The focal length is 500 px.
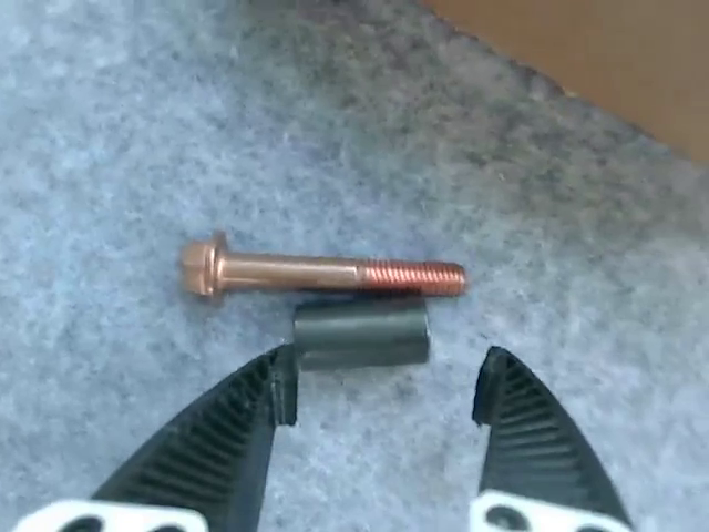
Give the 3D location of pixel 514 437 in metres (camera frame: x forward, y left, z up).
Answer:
(0.096, -0.029, -0.033)

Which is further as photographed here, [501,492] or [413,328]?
[413,328]

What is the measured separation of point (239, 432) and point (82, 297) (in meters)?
0.087

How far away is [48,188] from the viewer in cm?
15.2

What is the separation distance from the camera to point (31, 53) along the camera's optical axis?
0.150 m

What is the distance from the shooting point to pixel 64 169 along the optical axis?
152mm

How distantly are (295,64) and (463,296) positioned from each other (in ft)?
0.278

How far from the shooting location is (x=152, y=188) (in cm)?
15.1

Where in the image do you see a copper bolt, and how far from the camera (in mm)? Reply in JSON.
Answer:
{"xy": [322, 274], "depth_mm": 136}

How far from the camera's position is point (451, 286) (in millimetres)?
140

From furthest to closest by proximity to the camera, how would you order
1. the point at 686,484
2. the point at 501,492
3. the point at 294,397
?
1. the point at 686,484
2. the point at 294,397
3. the point at 501,492

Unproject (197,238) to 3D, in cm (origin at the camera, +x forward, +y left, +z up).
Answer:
(15.0, 5.0, 0.8)

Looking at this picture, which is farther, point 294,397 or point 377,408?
point 377,408

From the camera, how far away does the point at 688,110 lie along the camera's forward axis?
0.119m

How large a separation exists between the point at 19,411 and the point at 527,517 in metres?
0.150

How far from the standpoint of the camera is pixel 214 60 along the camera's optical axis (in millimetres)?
149

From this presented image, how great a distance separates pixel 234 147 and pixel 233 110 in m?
0.011

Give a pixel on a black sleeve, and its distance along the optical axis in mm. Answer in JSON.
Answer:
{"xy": [362, 336], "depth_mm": 134}

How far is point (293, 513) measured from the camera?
14.9cm
